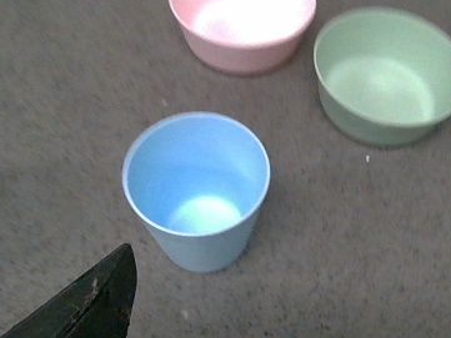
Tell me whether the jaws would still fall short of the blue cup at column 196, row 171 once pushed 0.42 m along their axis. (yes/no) No
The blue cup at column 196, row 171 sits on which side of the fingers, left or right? Left
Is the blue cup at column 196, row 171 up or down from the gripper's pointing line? Down
